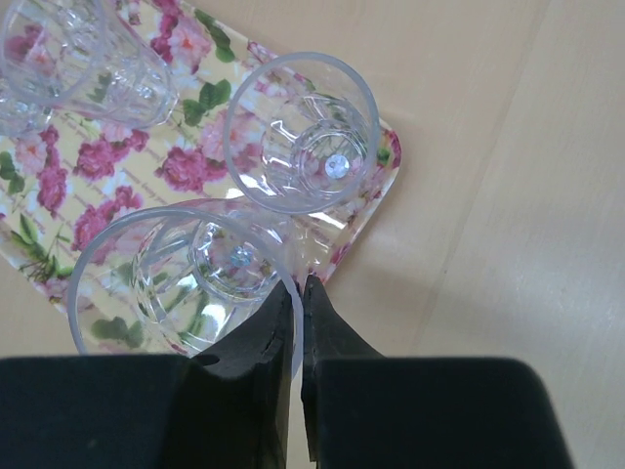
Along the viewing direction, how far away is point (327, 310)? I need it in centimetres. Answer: 10.8 cm.
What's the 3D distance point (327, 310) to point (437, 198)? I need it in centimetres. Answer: 12.5 cm.
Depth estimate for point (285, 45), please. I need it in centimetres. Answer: 23.2 cm.
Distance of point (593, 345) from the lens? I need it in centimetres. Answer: 18.8 cm.
